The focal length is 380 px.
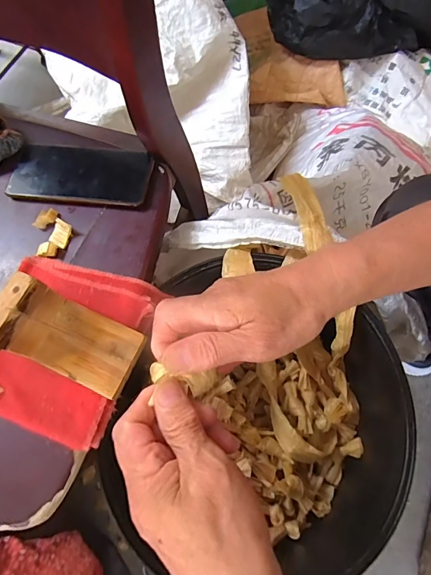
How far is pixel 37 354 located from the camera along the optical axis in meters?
0.373

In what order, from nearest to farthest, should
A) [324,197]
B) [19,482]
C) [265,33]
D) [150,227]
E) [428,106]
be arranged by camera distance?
[19,482], [150,227], [324,197], [428,106], [265,33]

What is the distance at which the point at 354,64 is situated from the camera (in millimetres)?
837

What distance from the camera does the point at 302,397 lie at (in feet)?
1.821

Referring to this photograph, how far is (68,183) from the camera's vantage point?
0.440 m

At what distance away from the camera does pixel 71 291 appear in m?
0.403

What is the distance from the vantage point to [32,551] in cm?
49.1

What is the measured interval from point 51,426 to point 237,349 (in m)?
0.214

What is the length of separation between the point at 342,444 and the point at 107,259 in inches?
15.84

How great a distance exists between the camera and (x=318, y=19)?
2.530ft

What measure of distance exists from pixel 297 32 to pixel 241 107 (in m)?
0.316

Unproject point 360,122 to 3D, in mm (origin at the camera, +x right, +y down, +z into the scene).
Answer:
(273, -312, 646)

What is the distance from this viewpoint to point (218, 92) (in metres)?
0.699

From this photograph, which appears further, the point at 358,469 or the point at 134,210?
the point at 358,469

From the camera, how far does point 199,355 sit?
255 millimetres

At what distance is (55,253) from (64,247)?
1.0 cm

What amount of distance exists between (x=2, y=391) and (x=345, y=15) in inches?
37.57

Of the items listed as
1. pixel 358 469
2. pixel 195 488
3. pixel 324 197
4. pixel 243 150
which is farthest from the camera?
pixel 243 150

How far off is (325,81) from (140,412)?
89.3 cm

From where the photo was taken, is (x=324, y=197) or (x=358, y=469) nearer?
(x=324, y=197)

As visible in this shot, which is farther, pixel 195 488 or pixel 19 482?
pixel 19 482

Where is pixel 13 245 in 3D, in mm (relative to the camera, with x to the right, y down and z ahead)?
(-224, -53, 436)

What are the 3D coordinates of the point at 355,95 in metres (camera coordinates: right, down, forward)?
(0.355, -0.488, 0.860)
